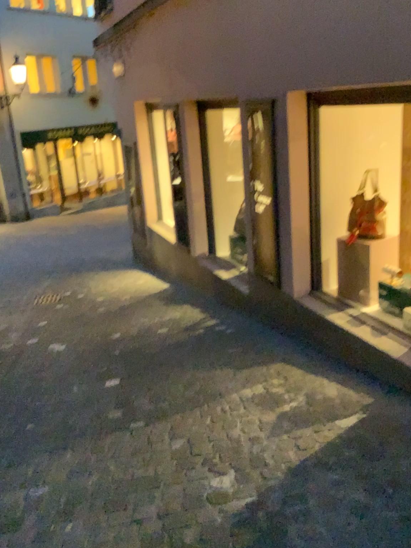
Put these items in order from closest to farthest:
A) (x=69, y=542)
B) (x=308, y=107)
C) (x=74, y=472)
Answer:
(x=69, y=542) < (x=74, y=472) < (x=308, y=107)

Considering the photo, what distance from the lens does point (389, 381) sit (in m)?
3.25

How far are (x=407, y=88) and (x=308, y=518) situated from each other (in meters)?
2.08

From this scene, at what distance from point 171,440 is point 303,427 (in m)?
0.66

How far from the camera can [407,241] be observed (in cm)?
451

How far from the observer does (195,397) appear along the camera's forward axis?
11.2 feet

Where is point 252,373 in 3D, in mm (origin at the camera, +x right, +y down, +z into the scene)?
(301, 639, 3691)

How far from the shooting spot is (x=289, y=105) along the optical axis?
390 centimetres

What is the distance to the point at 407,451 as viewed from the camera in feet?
8.28

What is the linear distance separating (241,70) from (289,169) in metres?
1.01

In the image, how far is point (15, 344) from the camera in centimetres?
501

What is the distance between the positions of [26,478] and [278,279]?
2383 millimetres

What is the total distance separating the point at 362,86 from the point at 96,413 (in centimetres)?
238

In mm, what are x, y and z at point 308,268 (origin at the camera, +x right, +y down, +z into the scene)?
(775, -39, 4280)

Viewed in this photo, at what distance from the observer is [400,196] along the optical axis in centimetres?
442

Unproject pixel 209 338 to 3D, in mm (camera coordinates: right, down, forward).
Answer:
(31, 508, 4523)

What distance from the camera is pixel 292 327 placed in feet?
14.7

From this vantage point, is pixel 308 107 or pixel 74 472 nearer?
pixel 74 472

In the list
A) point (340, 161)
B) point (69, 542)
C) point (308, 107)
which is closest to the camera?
point (69, 542)

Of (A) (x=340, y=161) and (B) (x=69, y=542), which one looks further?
(A) (x=340, y=161)

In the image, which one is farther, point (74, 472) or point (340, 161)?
point (340, 161)

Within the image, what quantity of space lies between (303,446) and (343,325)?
126 cm

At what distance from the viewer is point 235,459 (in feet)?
8.70
